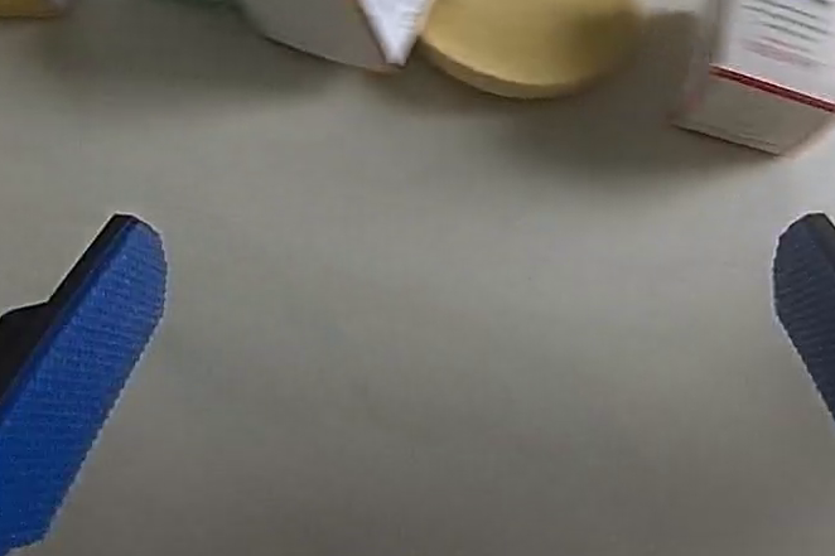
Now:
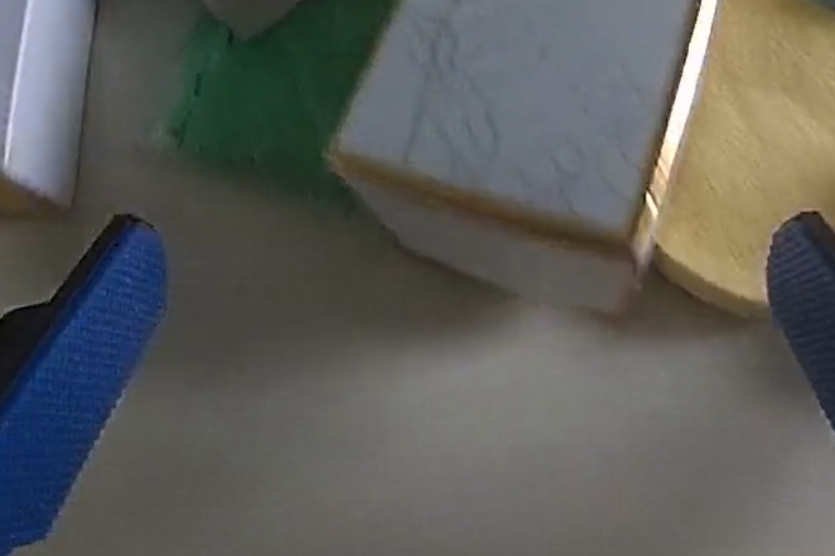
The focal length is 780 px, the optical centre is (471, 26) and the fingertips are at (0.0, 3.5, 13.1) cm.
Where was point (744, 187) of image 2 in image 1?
[493, 9]
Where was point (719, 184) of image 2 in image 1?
[473, 6]
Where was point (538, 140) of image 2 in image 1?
out of view
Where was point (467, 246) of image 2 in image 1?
[279, 1]
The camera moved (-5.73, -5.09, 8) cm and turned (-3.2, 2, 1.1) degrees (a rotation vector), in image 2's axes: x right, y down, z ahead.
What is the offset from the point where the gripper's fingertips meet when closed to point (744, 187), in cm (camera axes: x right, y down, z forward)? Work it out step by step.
In image 1: (493, 9)
Lens distortion: large, but it has little effect on this depth
Without the rotation = (493, 9) rotated by (3.2, -2, -1.1) degrees = (465, -35)
Parallax in x = 465 − 744 = -279 px
Pixels from centre = 465 − 471 = -6 px
Depth = (focal length × move right − pixels from centre × move ahead) ÷ parallax = (780 × (-5.73) − (-6) × 8) ÷ (-279) = (-4469.4 − (-48)) ÷ (-279) = -4421.4 ÷ (-279) = 15.8 cm
Right of the camera ≈ 5.9 cm
Down from the camera ≈ 3.5 cm
From the fingertips = (right, down, depth) − fingertips = (5.9, 3.5, 15.8) − (0.0, 3.5, 13.1) = (5.9, 0.0, 2.7) cm
Would closing now pinch that exact spot? no
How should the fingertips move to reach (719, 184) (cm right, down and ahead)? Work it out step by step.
In image 1: (473, 6)
Lens distortion: small
Without the rotation = (473, 6) rotated by (3.2, -2, -1.1) degrees = (445, -37)
Parallax in x = 445 − 719 = -274 px
Pixels from centre = 445 − 471 = -26 px
Depth = (focal length × move right − pixels from centre × move ahead) ÷ parallax = (780 × (-5.73) − (-26) × 8) ÷ (-274) = (-4469.4 − (-208)) ÷ (-274) = -4261.4 ÷ (-274) = 15.6 cm
Right of the camera ≈ 5.2 cm
Down from the camera ≈ 3.3 cm
From the fingertips = (right, down, depth) − fingertips = (5.2, 3.3, 15.6) − (0.0, 3.5, 13.1) = (5.2, -0.2, 2.5) cm
Would closing now pinch that exact spot? no
